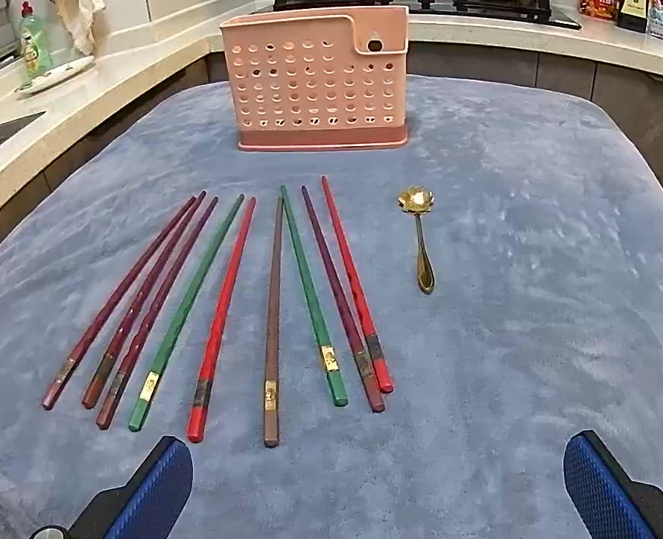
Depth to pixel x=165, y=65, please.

Close to 30 in.

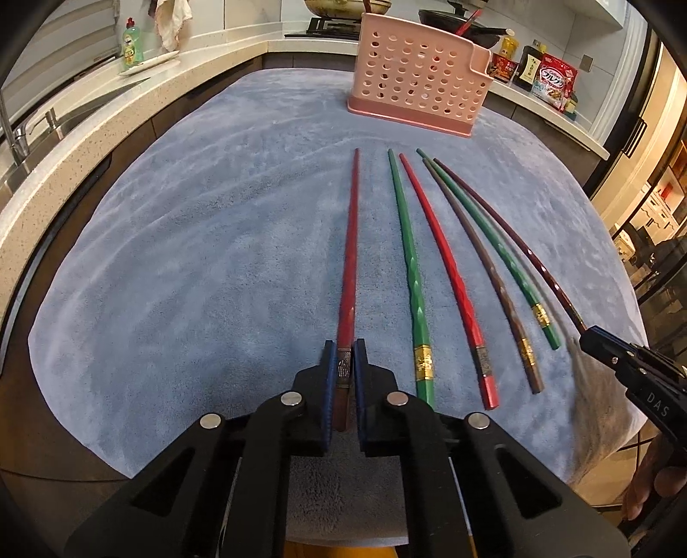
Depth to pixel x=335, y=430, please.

Close to 4 in.

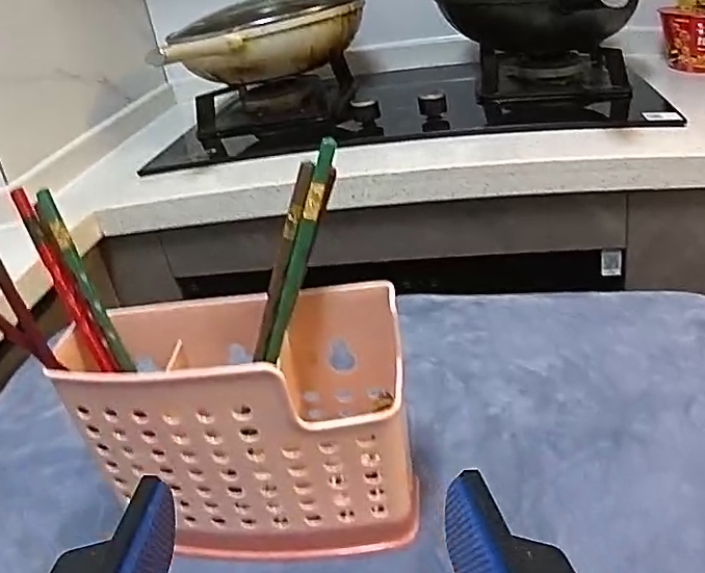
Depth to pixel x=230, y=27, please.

Close to 34 in.

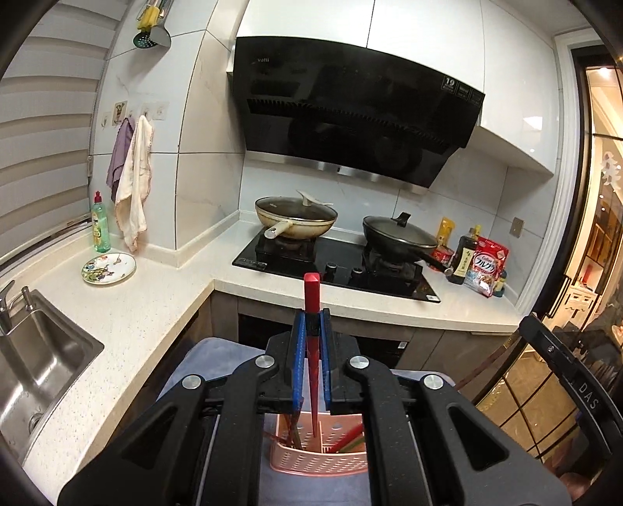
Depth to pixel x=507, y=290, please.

Close to 36 in.

